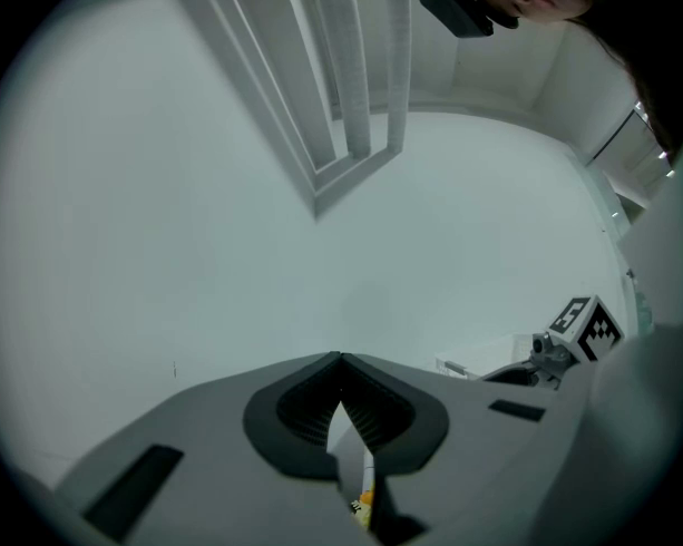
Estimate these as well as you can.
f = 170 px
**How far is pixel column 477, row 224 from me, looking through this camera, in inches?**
26.7 in

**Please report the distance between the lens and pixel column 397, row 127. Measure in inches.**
27.7 in

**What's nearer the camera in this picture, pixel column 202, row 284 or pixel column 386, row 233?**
pixel column 202, row 284

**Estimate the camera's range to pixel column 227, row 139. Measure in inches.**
9.8 in

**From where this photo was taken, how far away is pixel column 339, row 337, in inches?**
26.6 in

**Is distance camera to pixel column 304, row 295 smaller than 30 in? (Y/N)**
Y

